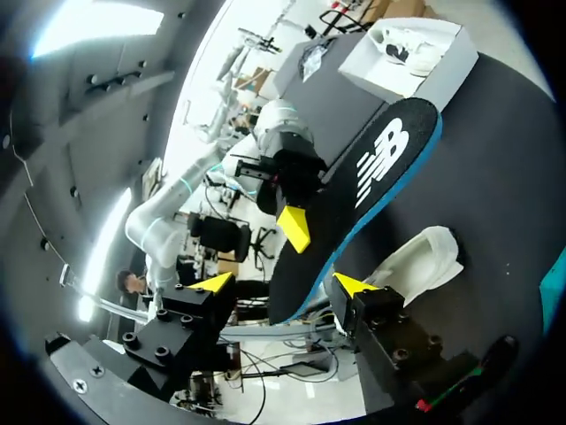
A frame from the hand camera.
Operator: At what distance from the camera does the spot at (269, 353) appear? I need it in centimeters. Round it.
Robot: 172
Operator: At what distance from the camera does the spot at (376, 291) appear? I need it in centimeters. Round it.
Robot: 8
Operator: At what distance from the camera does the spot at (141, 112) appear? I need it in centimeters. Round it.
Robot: 304
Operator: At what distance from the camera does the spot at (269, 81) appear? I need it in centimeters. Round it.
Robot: 359
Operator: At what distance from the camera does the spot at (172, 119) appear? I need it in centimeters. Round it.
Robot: 382
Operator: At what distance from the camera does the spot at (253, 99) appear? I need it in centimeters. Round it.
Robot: 387
